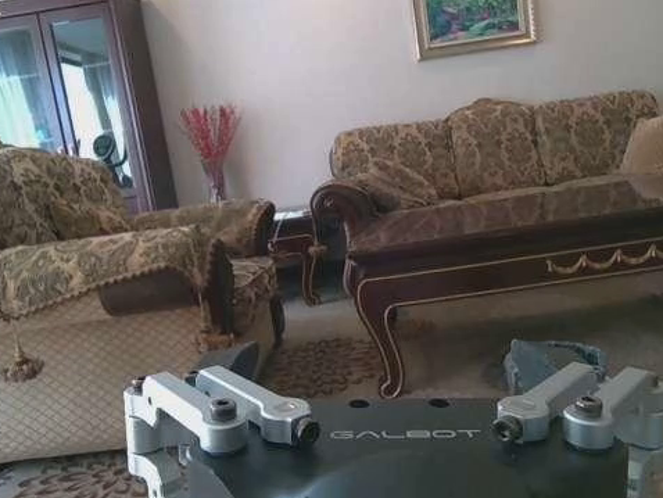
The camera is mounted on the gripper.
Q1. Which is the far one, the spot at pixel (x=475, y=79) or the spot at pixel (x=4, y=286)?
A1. the spot at pixel (x=475, y=79)

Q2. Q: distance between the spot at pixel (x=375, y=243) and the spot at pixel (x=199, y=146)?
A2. roughly 2.14 metres

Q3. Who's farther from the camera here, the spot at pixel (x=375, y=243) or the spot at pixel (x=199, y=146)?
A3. the spot at pixel (x=199, y=146)

